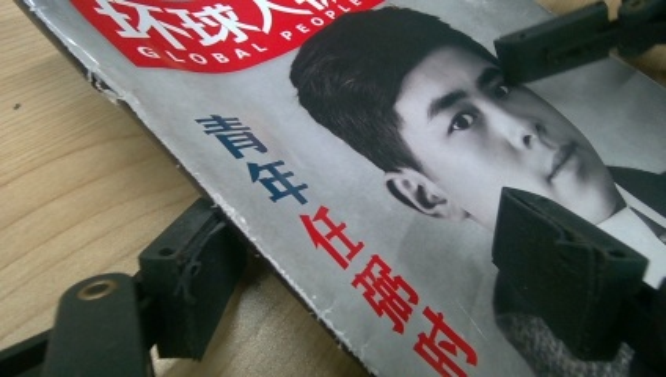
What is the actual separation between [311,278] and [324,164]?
4.0 centimetres

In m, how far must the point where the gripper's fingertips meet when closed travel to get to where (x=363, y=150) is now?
0.021

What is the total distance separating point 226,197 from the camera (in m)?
0.082

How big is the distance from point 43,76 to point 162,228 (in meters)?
0.081

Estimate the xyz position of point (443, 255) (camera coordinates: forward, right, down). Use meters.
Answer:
(0.100, 0.032, 0.020)

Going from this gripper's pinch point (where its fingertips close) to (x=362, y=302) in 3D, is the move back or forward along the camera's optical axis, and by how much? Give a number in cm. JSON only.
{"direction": "back", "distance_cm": 3.1}

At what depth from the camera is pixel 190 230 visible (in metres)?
0.071

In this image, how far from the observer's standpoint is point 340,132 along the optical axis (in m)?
0.121

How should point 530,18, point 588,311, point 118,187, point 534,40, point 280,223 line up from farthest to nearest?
point 530,18 → point 534,40 → point 118,187 → point 280,223 → point 588,311

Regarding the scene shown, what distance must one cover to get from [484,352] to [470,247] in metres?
0.029

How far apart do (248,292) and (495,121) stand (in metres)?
0.126

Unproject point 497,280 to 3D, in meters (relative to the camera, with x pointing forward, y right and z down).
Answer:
(0.098, 0.047, 0.027)

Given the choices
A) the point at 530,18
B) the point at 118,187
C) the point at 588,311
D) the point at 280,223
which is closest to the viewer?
the point at 588,311

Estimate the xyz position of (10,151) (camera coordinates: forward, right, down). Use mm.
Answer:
(110, -105, -12)

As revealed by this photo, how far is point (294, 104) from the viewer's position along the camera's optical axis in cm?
12.5

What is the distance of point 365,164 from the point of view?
11.4 centimetres

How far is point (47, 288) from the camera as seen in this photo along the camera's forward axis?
3.60 inches

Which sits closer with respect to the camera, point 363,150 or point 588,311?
point 588,311

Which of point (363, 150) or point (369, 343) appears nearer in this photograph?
point (369, 343)

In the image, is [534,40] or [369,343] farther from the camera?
[534,40]

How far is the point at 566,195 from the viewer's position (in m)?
0.141

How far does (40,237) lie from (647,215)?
0.224 meters

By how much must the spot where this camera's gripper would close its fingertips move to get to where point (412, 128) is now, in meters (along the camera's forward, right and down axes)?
(0.017, 0.021, -0.031)

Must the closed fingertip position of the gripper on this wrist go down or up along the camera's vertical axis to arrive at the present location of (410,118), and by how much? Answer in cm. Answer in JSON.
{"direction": "up", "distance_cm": 3.6}

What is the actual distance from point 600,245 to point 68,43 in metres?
0.128

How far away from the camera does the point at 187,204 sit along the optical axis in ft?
0.363

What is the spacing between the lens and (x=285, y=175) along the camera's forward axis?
0.098 metres
